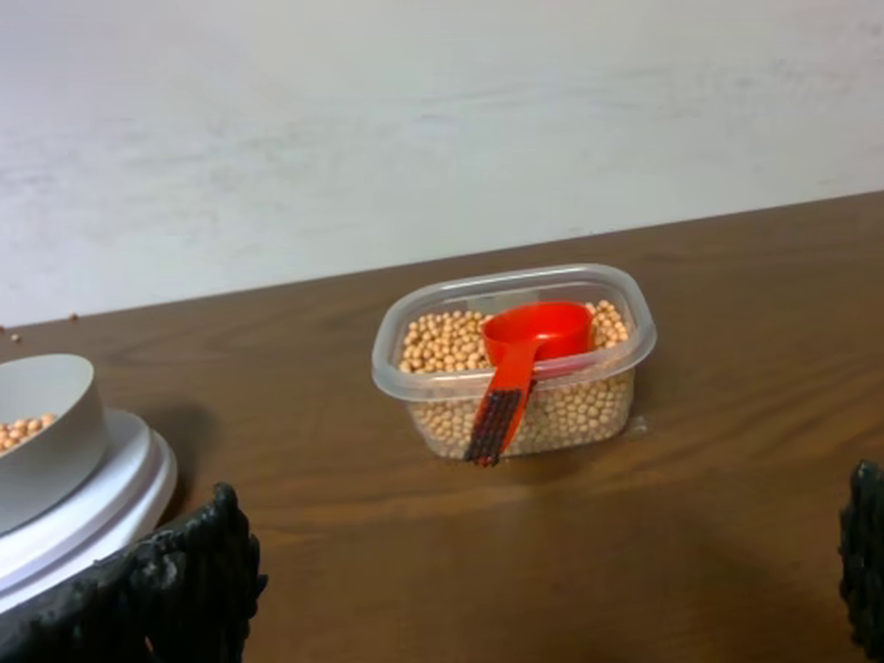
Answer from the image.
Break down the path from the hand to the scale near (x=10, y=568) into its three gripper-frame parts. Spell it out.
left: twenty-five centimetres, then down: fifteen centimetres, then forward: fourteen centimetres
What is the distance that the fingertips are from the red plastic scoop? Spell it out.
twenty-three centimetres
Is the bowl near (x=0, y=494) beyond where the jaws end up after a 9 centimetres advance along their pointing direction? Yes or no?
yes
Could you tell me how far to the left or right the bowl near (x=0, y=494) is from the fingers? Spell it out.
left: twenty-five centimetres
